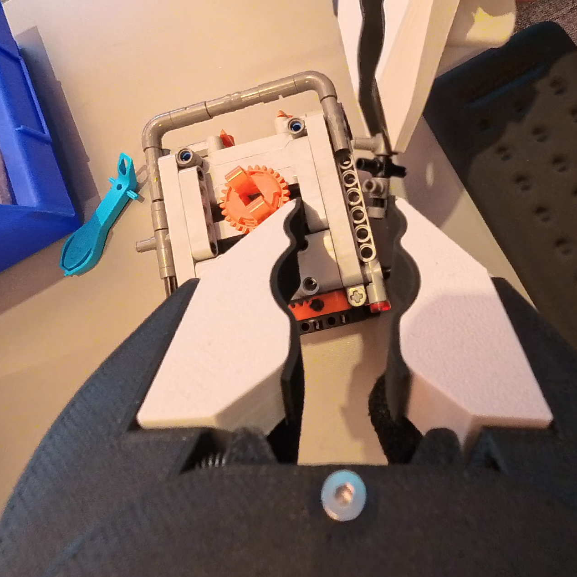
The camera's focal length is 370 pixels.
| range to pixel x=378, y=384 | 23.1 centimeters |
| range to pixel x=405, y=392 | 7.1 centimeters |
| range to pixel x=357, y=46 | 12.8 centimeters |
